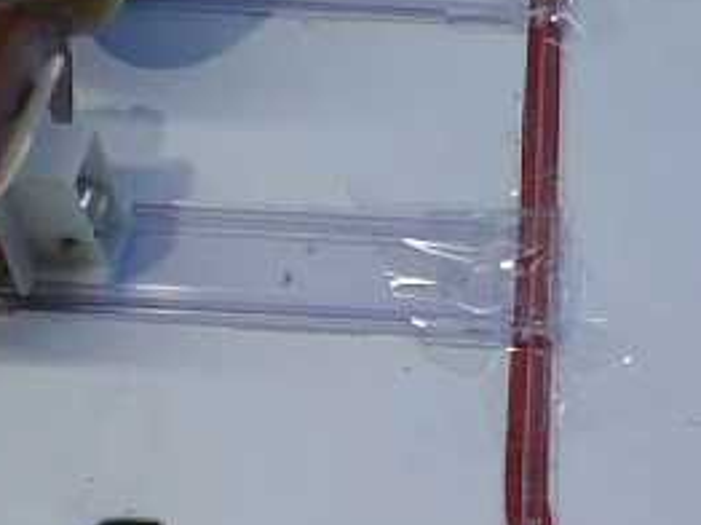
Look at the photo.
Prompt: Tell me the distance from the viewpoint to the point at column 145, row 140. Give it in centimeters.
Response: Roughly 37.7 cm

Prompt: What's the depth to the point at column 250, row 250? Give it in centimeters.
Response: Roughly 35.2 cm

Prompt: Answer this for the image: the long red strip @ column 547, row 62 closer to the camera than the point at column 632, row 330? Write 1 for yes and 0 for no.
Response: 0

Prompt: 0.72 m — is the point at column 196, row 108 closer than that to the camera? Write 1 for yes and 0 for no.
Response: 1

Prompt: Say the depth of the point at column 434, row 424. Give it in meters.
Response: Roughly 0.318 m

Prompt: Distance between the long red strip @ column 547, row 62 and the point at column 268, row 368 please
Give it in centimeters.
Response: Roughly 13.0 cm

